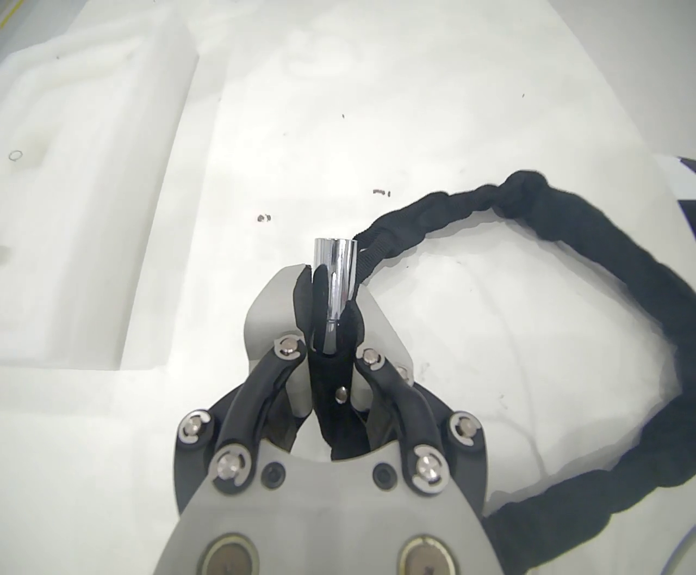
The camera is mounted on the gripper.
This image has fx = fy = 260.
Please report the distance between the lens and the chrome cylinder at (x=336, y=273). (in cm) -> 10.9 cm
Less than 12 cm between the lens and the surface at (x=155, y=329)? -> no
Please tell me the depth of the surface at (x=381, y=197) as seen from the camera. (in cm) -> 17.2 cm
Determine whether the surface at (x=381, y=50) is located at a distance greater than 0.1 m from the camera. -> yes
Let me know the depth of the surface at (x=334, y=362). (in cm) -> 10.4 cm
